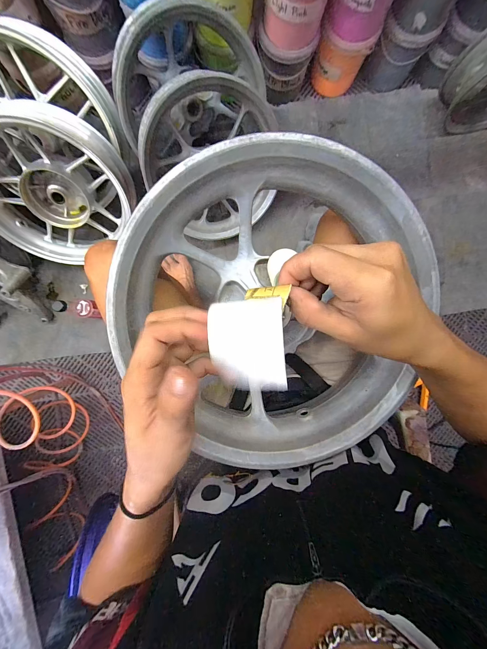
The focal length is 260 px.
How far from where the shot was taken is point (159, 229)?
272 mm

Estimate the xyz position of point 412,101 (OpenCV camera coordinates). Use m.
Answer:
(0.549, -0.723, 0.837)

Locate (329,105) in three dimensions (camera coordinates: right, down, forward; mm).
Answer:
(277, -707, 834)

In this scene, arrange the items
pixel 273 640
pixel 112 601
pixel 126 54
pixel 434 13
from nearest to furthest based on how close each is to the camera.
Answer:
pixel 273 640 < pixel 112 601 < pixel 126 54 < pixel 434 13

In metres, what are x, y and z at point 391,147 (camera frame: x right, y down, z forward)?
(0.486, -0.582, 0.846)

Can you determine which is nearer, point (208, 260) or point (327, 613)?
point (327, 613)

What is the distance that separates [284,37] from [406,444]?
0.98 metres

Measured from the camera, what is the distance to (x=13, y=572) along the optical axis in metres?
0.55

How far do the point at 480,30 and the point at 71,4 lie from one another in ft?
3.19

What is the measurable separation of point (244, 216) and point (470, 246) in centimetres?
96.5

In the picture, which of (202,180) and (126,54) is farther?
(126,54)

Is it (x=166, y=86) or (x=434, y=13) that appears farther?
(x=434, y=13)

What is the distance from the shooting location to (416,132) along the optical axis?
0.84m

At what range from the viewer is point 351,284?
0.16 meters

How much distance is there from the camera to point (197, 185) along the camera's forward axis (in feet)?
0.86

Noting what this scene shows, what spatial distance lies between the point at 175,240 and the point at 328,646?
33.4 centimetres

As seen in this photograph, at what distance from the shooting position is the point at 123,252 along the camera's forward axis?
9.83 inches

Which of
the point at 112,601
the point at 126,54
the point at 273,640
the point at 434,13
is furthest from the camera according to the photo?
the point at 434,13

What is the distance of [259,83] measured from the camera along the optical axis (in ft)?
2.05

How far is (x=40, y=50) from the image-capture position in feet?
1.81

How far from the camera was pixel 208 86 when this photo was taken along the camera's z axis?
0.54m

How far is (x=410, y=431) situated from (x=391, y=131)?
93.9 centimetres

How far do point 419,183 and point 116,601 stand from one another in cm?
120.0
